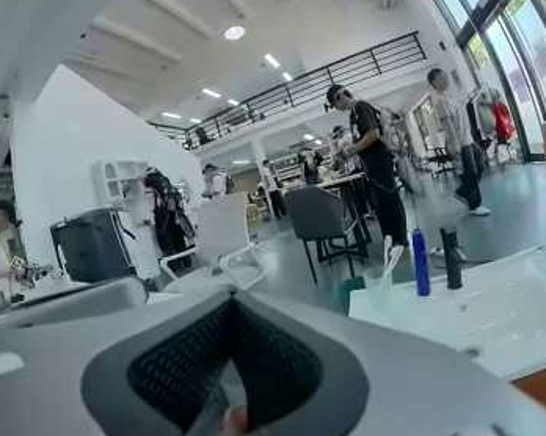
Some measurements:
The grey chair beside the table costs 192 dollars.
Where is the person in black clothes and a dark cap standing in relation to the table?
Next to the table
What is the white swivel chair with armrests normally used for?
It is used for sitting on, usually at a desk or table.
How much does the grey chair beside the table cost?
192 dollars
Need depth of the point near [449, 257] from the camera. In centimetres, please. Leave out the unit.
57
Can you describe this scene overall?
This is a bright, high-ceilinged indoor space with white walls, large windows on the right and a railed upper level. Several people are standing or walking around among chairs and tables. In the foreground there is a white basin-like surface with a few upright items beside it.
